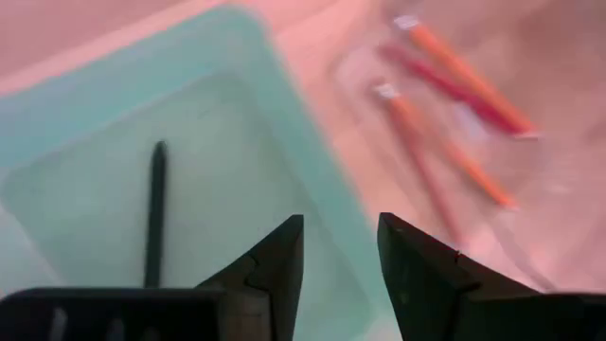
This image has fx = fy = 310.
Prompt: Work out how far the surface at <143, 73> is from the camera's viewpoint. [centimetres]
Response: ~20.2 cm

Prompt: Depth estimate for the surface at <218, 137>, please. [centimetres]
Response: ~21.6 cm

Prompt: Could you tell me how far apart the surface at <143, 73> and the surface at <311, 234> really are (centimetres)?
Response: ~16.3 cm

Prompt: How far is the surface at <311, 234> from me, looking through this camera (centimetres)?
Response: ~23.5 cm

